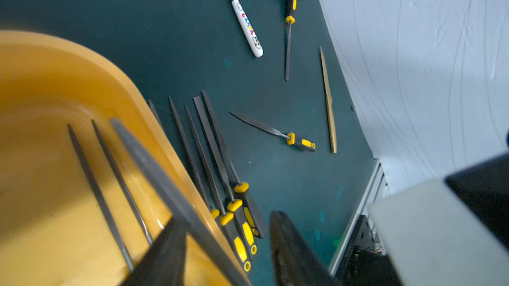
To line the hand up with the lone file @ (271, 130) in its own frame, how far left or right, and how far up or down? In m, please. Aligning the claw with the lone file @ (271, 130) in the end effector's frame takes 0.057 metres to the right and 0.056 metres down.
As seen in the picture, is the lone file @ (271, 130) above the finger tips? Yes.
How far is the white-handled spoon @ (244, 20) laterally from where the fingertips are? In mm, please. Maybe 18 millimetres to the right.
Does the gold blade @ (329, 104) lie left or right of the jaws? Right for the gold blade @ (329, 104).
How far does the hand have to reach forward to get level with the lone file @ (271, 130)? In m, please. 0.174 metres ahead.
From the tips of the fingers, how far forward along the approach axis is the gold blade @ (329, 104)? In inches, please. Approx. 11.9 inches.
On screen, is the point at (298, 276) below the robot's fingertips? Yes.
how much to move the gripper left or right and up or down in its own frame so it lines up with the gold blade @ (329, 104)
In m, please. Move 0.199 metres to the right and 0.074 metres down.
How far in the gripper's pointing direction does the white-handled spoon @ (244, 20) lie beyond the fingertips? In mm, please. That'd be 235 millimetres.
